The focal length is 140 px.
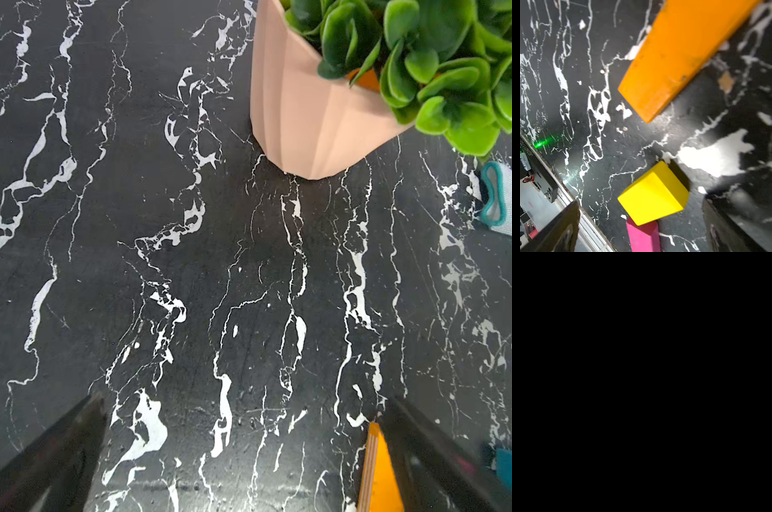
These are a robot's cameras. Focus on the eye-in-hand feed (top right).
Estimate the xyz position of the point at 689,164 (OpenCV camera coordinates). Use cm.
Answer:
(2.9, 2.4, 9.6)

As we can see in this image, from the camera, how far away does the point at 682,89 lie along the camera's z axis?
0.271 ft

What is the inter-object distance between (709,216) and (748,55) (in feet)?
0.29

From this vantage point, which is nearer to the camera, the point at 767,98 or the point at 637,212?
the point at 767,98

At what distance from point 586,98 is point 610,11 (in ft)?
0.22

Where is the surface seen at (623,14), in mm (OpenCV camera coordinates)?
(-14, -63, 86)

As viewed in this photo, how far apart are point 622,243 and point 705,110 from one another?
20.4 centimetres

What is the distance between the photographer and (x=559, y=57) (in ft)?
0.43

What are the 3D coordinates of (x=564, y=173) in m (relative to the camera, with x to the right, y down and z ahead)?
(-0.130, 0.070, 0.220)

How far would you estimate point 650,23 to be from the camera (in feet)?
0.26

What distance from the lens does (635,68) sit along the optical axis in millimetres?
78

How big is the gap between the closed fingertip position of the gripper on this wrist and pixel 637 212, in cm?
3.3

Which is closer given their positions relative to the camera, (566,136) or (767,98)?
(767,98)

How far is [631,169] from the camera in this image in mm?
130

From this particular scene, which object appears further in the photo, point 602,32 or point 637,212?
point 637,212

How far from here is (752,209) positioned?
0.275ft

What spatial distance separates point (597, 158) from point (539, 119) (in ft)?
0.40

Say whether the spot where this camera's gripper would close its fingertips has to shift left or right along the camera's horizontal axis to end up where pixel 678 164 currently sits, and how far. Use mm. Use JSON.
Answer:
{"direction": "right", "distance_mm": 25}

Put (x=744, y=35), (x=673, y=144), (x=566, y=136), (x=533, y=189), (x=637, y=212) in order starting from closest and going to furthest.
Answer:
(x=744, y=35) → (x=673, y=144) → (x=637, y=212) → (x=566, y=136) → (x=533, y=189)

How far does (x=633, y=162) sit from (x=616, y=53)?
0.269 feet

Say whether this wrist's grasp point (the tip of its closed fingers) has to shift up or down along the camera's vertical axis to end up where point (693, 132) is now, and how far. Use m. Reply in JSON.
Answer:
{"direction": "up", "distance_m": 0.048}

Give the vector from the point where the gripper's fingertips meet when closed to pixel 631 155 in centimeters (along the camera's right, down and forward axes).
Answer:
(-1.1, -2.7, 2.9)

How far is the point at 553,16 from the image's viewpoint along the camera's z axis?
11.8 cm

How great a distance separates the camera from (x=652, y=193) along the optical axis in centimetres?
10.3

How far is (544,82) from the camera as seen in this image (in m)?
0.16

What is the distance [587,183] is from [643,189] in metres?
0.11

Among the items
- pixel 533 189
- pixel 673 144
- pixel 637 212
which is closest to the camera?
pixel 673 144
